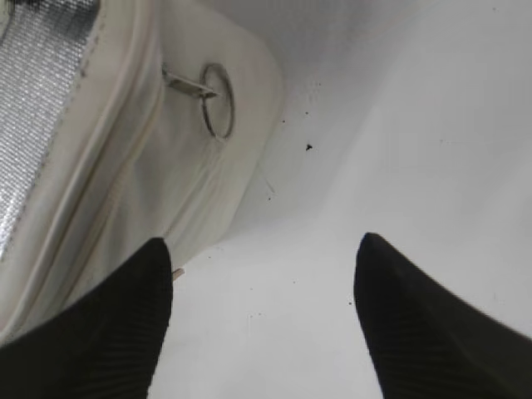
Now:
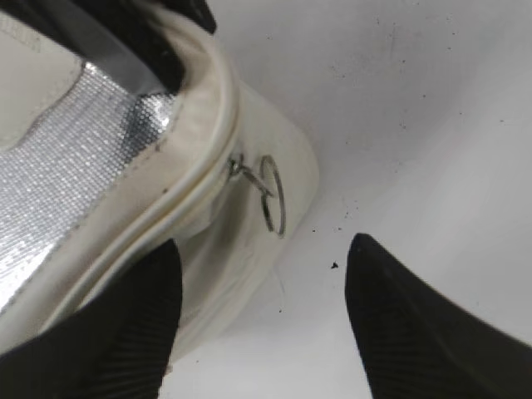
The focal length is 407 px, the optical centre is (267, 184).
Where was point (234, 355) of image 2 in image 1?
[238, 246]
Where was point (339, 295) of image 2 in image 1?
[318, 173]
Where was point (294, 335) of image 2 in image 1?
[286, 217]
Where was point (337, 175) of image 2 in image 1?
[296, 64]
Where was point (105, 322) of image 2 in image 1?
on the gripper
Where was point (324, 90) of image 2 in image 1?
out of view
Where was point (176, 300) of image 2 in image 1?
on the gripper
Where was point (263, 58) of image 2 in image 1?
out of view
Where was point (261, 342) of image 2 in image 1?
[258, 229]
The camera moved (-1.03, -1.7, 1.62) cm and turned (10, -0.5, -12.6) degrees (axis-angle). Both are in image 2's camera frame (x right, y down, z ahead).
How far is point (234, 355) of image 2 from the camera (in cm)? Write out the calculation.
Same point in image 1: (238, 246)
Lens distortion: small
With the camera's turn undone = (238, 246) rotated by (-10, 0.5, 12.6) degrees = (219, 313)
Disparity in y = 313 - 355 = -42 px
Pixels from centre = 313 - 184 = 129 px
Depth = (focal length × move down - pixels from centre × move ahead) / disparity = (407 × (-1.7) - 129 × 1.62) / (-42) = (-691.9 - 208.98) / (-42) = -900.88 / (-42) = 21.4 cm
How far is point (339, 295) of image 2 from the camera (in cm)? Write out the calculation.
Same point in image 1: (318, 173)
Lens distortion: small
With the camera's turn undone = (318, 173) rotated by (-10, 0.5, 12.6) degrees = (316, 256)
Disparity in y = 256 - 295 = -39 px
Pixels from centre = 256 - 184 = 72 px
Depth = (focal length × move down - pixels from centre × move ahead) / disparity = (407 × (-1.7) - 72 × 1.62) / (-39) = (-691.9 - 116.64) / (-39) = -808.54 / (-39) = 20.7 cm
